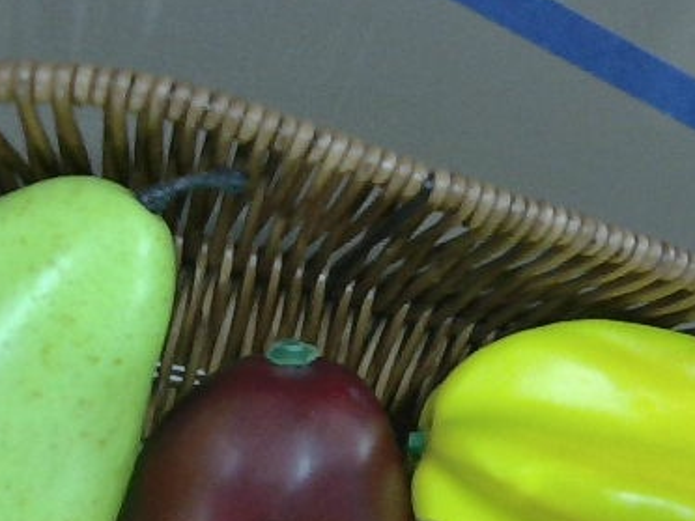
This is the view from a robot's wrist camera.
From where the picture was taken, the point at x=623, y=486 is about 16.2 cm away.
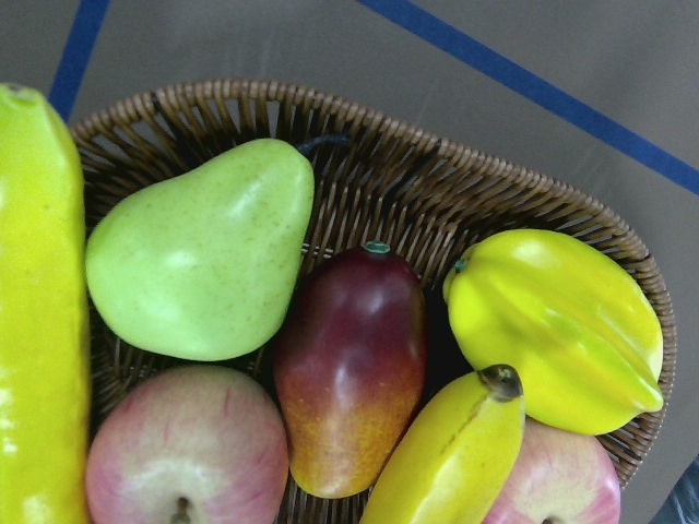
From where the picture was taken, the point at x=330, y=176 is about 21.8 cm away.
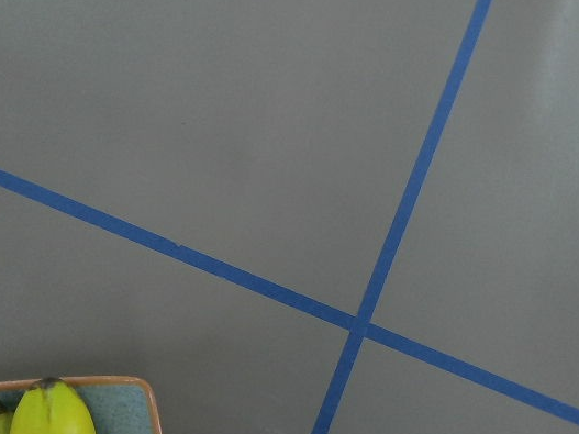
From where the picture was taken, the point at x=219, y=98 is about 36.1 cm away.
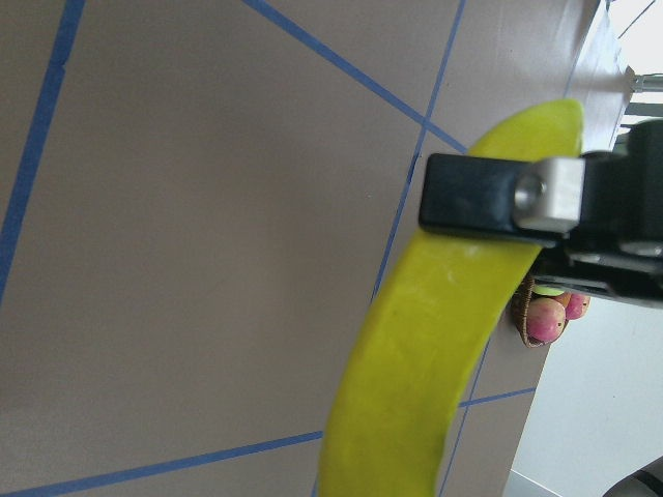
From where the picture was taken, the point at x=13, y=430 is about 32.4 cm away.
